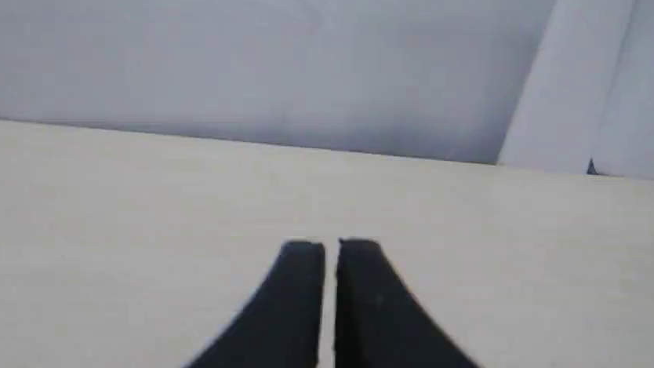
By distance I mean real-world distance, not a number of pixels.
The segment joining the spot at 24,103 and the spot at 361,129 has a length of 35.1 cm.
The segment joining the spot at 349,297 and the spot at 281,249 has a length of 46.4 cm.
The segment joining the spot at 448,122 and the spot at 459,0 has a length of 13.7 cm.
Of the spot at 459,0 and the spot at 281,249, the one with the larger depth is the spot at 459,0.
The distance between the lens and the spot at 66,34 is 68.0 cm.
